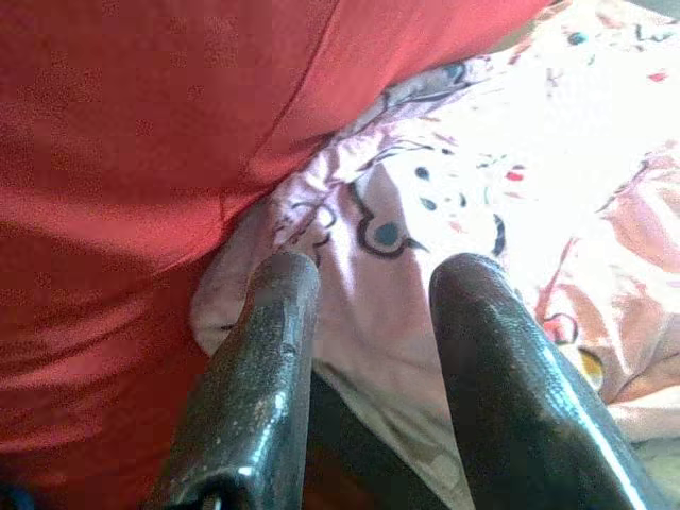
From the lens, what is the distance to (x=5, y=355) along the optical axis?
33.8 cm

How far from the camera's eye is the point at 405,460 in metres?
0.472

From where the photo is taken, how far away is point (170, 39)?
0.668 feet

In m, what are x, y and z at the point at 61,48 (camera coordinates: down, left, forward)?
(-0.087, 0.117, 0.177)

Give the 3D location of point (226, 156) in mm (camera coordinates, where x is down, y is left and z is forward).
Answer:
(-80, 93, 345)

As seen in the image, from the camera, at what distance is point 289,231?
0.453m

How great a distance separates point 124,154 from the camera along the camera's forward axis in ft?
0.833

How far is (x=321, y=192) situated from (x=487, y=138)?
23.3cm

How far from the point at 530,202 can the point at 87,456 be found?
22.90 inches

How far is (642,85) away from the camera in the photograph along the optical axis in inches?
29.86

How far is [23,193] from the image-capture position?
0.730 ft

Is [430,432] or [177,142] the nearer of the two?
[177,142]

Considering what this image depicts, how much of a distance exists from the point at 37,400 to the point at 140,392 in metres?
0.118

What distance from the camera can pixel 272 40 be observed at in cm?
24.8

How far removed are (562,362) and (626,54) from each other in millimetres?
1142

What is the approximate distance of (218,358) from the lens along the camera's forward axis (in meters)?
0.068

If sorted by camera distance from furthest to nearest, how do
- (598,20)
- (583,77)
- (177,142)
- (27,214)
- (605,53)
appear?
(598,20) > (605,53) > (583,77) > (177,142) > (27,214)

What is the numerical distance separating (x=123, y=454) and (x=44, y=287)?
32.8cm

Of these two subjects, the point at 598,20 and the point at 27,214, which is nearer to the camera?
the point at 27,214

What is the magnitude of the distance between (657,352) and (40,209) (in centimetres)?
41.5

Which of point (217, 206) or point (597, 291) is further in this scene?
point (217, 206)

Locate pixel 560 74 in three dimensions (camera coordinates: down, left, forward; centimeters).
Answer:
(-32.2, -38.8, 75.1)

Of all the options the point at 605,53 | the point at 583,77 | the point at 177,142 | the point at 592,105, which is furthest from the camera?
the point at 605,53
